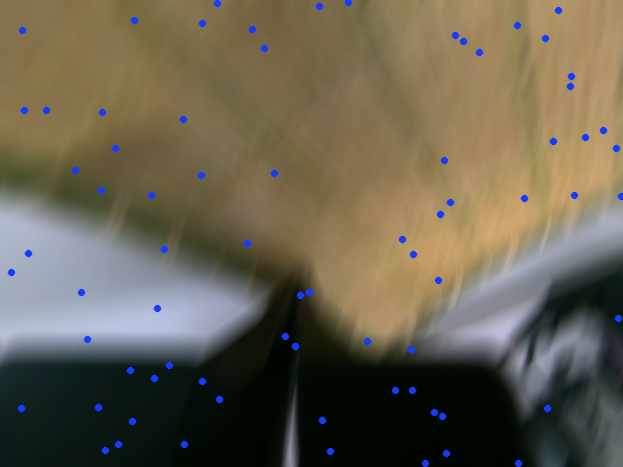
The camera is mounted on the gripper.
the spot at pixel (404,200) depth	14.5 cm
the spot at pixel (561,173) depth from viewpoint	17.3 cm
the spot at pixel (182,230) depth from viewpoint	11.3 cm
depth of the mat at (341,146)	11.6 cm
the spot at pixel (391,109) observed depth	11.3 cm
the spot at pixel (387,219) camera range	14.9 cm
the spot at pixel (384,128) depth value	11.7 cm
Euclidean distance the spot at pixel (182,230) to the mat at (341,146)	5.4 cm
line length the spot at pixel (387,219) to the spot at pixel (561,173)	9.1 cm
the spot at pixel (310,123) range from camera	10.6 cm
